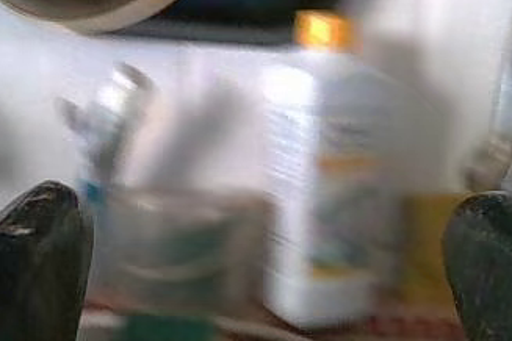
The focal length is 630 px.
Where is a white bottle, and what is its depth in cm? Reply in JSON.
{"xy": [329, 100], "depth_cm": 43.4}
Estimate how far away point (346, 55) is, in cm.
44.8
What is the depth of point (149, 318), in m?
0.418
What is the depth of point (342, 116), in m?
0.439
